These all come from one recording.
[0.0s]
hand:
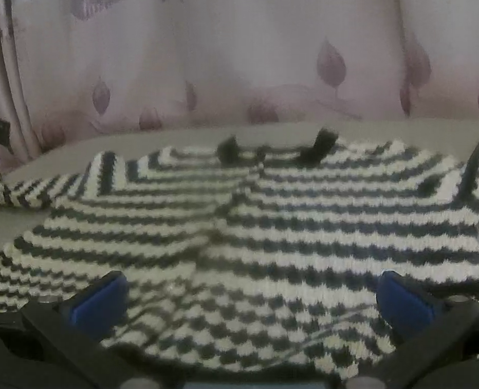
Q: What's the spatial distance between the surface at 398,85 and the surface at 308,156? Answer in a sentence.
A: The estimated distance from the surface at 308,156 to the surface at 398,85 is 10.9 in.
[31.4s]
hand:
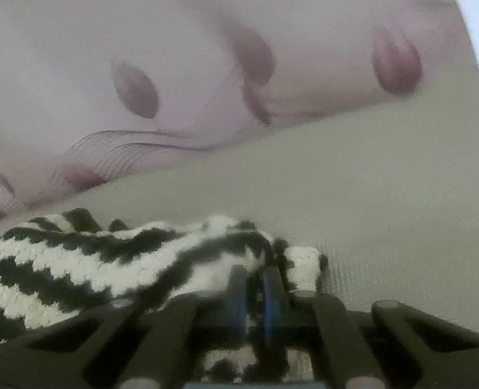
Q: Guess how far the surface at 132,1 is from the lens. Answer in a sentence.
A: The surface at 132,1 lies at roughly 14.8 in from the camera.
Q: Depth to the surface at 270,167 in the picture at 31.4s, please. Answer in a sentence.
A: Seen from the camera, the surface at 270,167 in the picture at 31.4s lies at a depth of 14.8 in.
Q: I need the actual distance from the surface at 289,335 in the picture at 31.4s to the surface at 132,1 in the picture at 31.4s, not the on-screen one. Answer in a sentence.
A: Taking depth into account, the surface at 289,335 in the picture at 31.4s and the surface at 132,1 in the picture at 31.4s are 16.0 in apart.
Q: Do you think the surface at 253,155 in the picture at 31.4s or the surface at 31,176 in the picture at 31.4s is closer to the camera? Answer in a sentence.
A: In the comparison between the surface at 253,155 in the picture at 31.4s and the surface at 31,176 in the picture at 31.4s, the closer to the camera is the surface at 253,155 in the picture at 31.4s.
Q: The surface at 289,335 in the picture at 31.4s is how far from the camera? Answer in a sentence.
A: The depth of the surface at 289,335 in the picture at 31.4s is 3.2 in.
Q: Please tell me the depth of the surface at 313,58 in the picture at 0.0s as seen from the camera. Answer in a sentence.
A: The camera's distance to the surface at 313,58 in the picture at 0.0s comes out to 25.9 in.
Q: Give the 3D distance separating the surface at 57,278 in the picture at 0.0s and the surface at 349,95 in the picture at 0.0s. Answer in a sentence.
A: The surface at 57,278 in the picture at 0.0s and the surface at 349,95 in the picture at 0.0s are 22.5 in apart.
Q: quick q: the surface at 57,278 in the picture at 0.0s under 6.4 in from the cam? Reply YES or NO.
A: NO.
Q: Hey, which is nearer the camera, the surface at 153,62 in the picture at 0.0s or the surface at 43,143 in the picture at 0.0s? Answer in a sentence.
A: The nearer to the camera, of the surface at 153,62 in the picture at 0.0s and the surface at 43,143 in the picture at 0.0s, is the surface at 153,62 in the picture at 0.0s.
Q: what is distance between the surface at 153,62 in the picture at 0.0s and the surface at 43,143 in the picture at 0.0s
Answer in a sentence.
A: The direct distance between the surface at 153,62 in the picture at 0.0s and the surface at 43,143 in the picture at 0.0s works out to 14.7 in.
